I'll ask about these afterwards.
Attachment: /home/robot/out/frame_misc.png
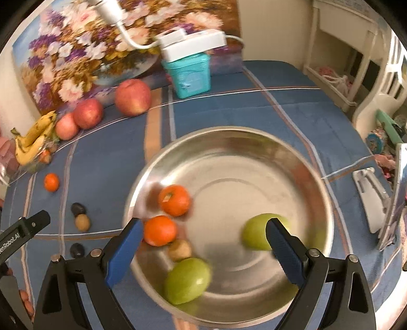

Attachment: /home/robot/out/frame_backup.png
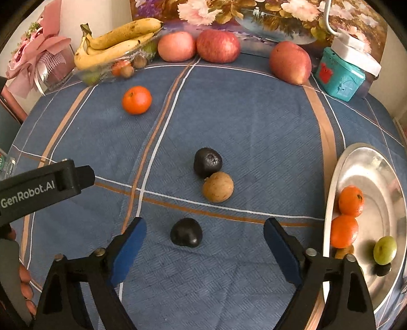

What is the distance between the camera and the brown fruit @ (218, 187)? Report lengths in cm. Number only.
12.3
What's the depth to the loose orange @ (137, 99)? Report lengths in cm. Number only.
17.1
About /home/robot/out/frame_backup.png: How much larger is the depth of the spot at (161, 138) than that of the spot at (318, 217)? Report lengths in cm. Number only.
4.8
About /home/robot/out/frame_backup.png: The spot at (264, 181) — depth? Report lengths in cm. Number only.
14.3
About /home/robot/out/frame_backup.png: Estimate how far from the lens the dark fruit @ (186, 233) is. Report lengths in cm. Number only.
11.2
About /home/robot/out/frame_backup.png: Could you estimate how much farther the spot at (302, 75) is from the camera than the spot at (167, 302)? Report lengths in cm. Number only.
8.7
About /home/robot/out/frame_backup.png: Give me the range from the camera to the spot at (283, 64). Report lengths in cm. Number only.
18.6
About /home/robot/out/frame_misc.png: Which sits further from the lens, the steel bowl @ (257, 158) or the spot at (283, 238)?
steel bowl @ (257, 158)
